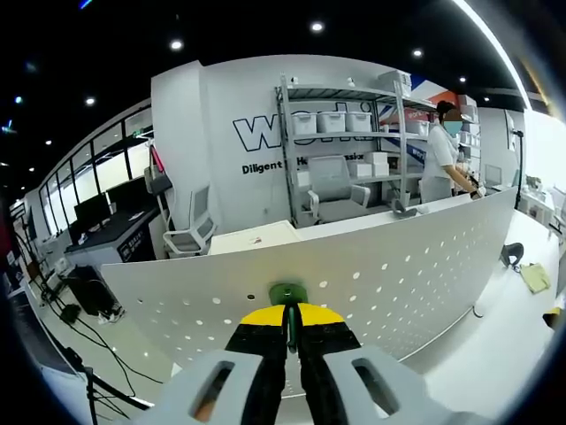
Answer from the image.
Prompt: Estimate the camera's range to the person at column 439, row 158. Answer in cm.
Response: 104.0 centimeters

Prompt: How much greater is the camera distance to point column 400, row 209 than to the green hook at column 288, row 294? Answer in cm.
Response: 85.9 centimeters

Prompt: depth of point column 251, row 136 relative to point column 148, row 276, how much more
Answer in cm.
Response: 215.2 centimeters

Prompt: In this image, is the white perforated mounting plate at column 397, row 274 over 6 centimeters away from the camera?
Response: Yes

